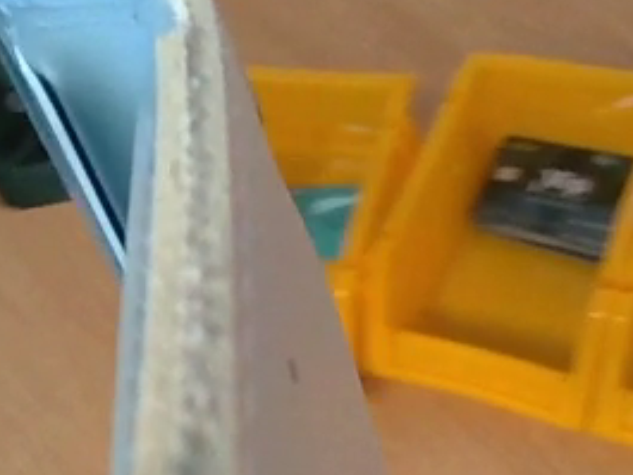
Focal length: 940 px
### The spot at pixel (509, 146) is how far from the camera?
It's roughly 55.9cm from the lens.

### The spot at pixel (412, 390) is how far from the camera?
It's roughly 51.5cm from the lens.

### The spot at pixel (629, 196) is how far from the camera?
It's roughly 45.1cm from the lens.

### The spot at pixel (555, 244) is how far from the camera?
It's roughly 52.0cm from the lens.

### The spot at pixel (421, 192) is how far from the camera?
It's roughly 49.1cm from the lens.

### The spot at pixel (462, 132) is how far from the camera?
It's roughly 51.8cm from the lens.

